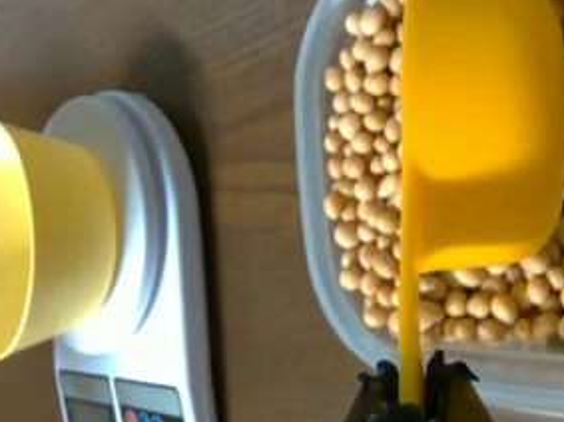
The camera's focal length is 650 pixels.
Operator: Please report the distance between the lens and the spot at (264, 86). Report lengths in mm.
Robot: Maybe 315 millimetres.
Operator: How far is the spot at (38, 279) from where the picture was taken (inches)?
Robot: The depth is 12.0 inches.
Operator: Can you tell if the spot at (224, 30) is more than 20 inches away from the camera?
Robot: no
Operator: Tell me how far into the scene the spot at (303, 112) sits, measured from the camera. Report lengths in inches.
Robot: The depth is 7.2 inches.
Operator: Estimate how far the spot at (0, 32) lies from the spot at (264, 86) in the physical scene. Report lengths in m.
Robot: I get 0.361 metres.
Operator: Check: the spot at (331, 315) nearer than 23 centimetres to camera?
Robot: yes
